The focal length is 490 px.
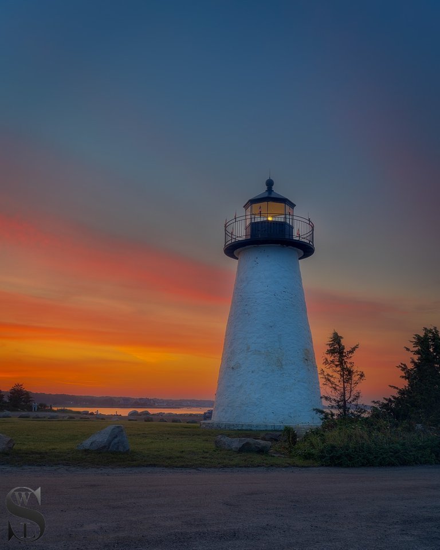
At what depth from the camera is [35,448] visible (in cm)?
1510

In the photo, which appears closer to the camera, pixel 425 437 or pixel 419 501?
pixel 419 501

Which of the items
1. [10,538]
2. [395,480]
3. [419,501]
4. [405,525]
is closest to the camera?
[10,538]

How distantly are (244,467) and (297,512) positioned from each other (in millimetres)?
5807

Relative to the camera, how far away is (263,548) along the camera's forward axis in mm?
7047

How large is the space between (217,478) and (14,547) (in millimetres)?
6695

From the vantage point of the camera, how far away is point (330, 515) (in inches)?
355

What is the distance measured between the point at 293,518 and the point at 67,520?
3874mm

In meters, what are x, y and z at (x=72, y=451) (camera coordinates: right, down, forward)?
(-4.49, 5.36, 14.84)

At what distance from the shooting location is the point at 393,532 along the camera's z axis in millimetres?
8203

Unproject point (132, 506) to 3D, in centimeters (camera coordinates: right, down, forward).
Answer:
(-161, 426, 897)

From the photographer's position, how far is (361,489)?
11.7 meters

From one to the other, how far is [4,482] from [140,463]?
4.40 m

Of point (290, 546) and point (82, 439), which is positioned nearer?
point (290, 546)

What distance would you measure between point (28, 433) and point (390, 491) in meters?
14.6

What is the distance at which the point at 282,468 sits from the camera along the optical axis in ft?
49.0

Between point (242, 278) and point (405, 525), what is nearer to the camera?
point (405, 525)

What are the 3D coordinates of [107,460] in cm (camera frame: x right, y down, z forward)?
(-322, 531, 1396)

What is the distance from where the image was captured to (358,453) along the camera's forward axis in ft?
53.0

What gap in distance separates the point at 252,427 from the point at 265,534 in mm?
19212

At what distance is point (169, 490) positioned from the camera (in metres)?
10.5

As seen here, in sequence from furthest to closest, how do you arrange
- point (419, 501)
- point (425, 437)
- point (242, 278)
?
point (242, 278), point (425, 437), point (419, 501)

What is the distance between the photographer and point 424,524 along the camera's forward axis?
28.7 ft
